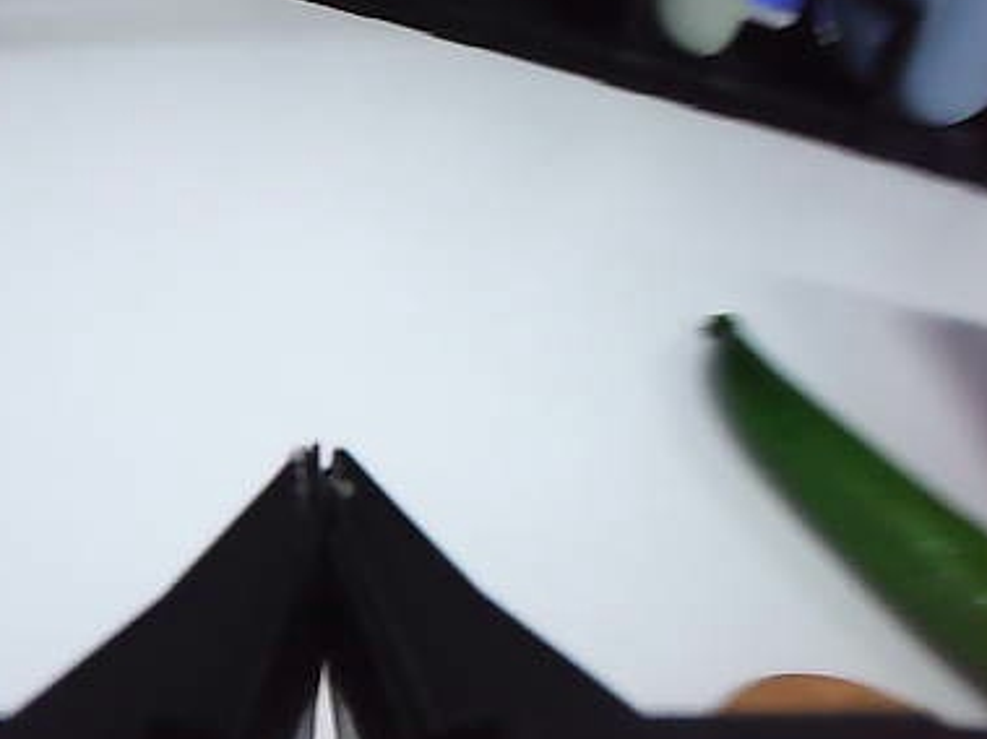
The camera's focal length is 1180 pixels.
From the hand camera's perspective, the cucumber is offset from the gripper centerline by 11 cm down.
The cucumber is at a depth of 32 cm.
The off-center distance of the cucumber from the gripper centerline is 16 cm to the right.
